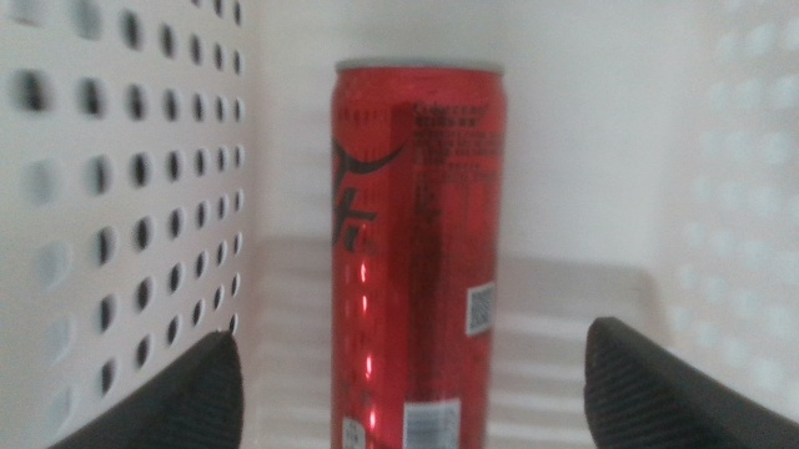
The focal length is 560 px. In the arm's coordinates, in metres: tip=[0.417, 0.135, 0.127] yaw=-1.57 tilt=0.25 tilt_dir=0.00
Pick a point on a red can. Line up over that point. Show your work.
Red can: at (418, 250)
Going straight down, the gripper lands at: (413, 306)
Offset right in the image ≈ 0.002 m
Offset up in the image ≈ 0.018 m
Image right, in the arm's axes = (cos(yaw), sin(yaw)) = (cos(-1.57), sin(-1.57)) = (0.001, -1.000)
Image up, in the arm's axes = (-sin(yaw), cos(yaw)) = (1.000, 0.001)
Move = offset right × image right + offset up × image up = 0.002 × (0.001, -1.000) + 0.018 × (1.000, 0.001) = (0.018, -0.002) m
Target = tip + move = (0.417, 0.135) + (0.018, -0.002) = (0.435, 0.133) m
Length of the move = √(0.018² + (-0.002)²) = 0.018 m
Lined up already (within 0.02 m)? 0.018 < 0.02, so yes
